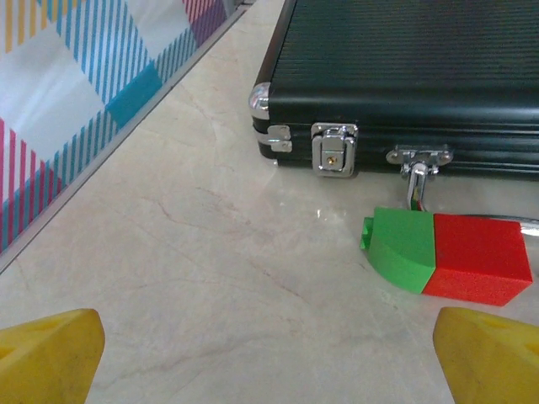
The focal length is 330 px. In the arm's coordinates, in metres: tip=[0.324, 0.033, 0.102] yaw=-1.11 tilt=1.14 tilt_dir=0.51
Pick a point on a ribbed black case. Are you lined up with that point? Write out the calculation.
Ribbed black case: pixel (419, 71)
Spot straight below the gripper: (287, 387)
Gap right in the image: about 0.085 m
Gap up in the image: about 0.140 m
Image right, in the arm's axes = (cos(yaw), sin(yaw)) = (cos(-1.11), sin(-1.11)) = (0.445, -0.896)
Image up, in the arm's axes = (-sin(yaw), cos(yaw)) = (0.896, 0.445)
Move = gap right * image right + gap up * image up = 0.085 * (0.445, -0.896) + 0.140 * (0.896, 0.445) = (0.163, -0.014) m
Target = tip + move = (0.324, 0.033) + (0.163, -0.014) = (0.487, 0.019) m
Length of the move = sqrt(0.163^2 + (-0.014)^2) = 0.164 m
Lined up (within 0.02 m)? 0.164 >= 0.02, so no
